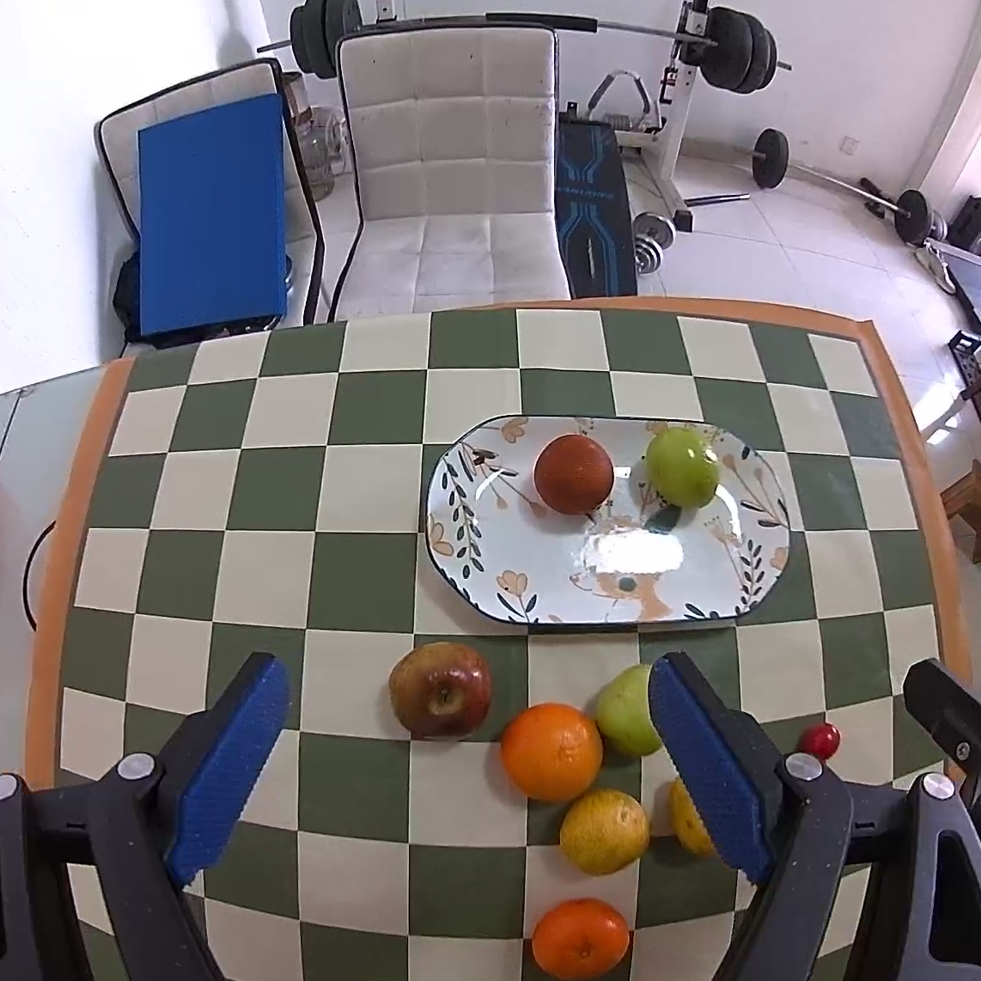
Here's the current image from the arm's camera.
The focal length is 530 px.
> If the ratio of the length of the oval floral plate located at (x=755, y=564) to the length of the green apple located at (x=683, y=466) were reported as greater than 1, would that be an error?
No
> If you faced the camera, which of your ears, right or left, would be farther from the oval floral plate located at (x=755, y=564)?
Right
> Which half of the picture would contain the part of the oval floral plate located at (x=755, y=564), left or right, after a flip that keeps the left and right edges where they are?
Right
